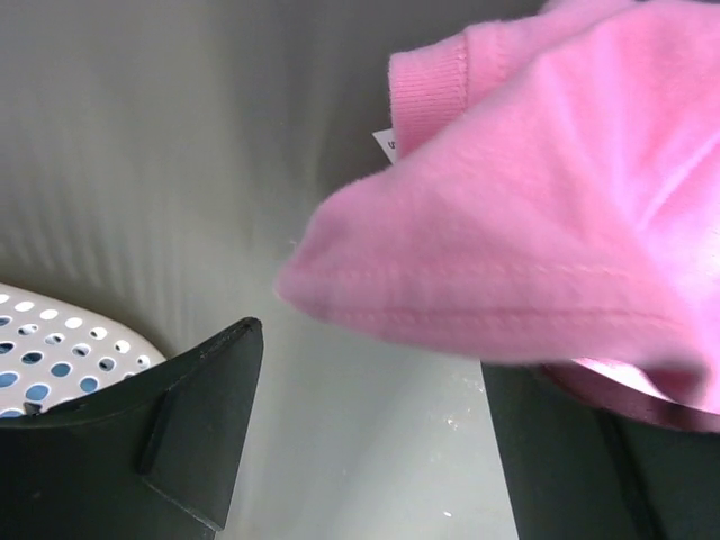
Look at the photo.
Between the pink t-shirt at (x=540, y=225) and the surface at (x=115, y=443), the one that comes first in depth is the surface at (x=115, y=443).
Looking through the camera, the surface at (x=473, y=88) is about 99 millimetres away.
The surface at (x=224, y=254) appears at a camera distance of 176 millimetres.
